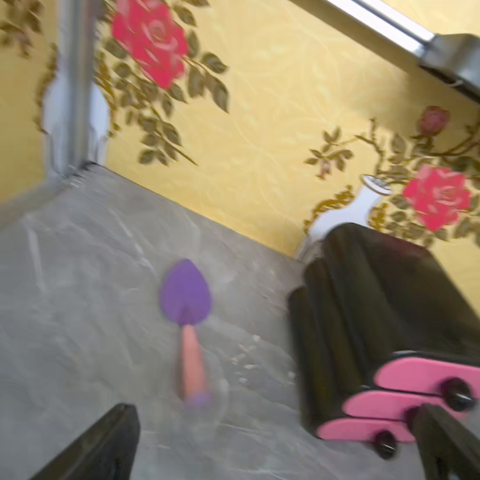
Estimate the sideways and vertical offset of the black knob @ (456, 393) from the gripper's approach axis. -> right by 180 mm and down by 157 mm
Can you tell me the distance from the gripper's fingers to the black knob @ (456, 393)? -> 276 mm
